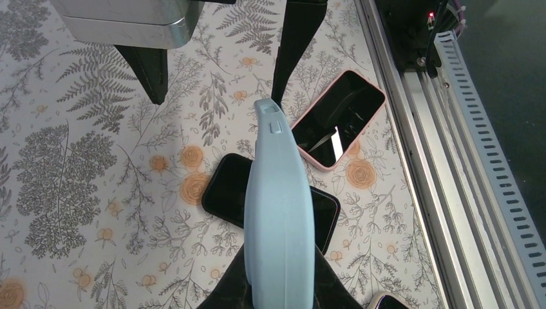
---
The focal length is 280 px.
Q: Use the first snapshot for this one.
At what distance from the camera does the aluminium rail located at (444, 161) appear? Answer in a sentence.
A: The estimated depth of the aluminium rail located at (444, 161) from the camera is 14.7 in.
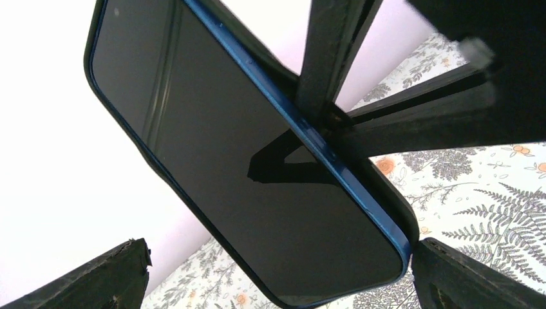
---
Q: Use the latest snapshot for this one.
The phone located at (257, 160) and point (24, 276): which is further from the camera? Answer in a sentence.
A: Comparing point (24, 276) and the phone located at (257, 160), the more distant object is point (24, 276).
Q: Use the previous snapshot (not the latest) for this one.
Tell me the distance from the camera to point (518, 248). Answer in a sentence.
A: Relative to the camera, point (518, 248) sits at a depth of 13.4 in.
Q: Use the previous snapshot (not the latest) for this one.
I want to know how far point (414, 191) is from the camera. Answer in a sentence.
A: The camera's distance to point (414, 191) comes out to 14.0 in.
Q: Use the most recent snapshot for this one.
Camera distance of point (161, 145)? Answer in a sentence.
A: Point (161, 145) has a depth from the camera of 4.9 in.
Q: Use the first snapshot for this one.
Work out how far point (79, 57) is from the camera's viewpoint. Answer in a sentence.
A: Measured from the camera, point (79, 57) is 14.5 in away.
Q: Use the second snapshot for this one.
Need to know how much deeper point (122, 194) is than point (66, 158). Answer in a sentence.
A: Taking point (66, 158) as the reference, point (122, 194) is farther away by 2.2 in.
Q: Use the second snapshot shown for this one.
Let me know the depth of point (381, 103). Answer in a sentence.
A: Measured from the camera, point (381, 103) is 3.6 in away.
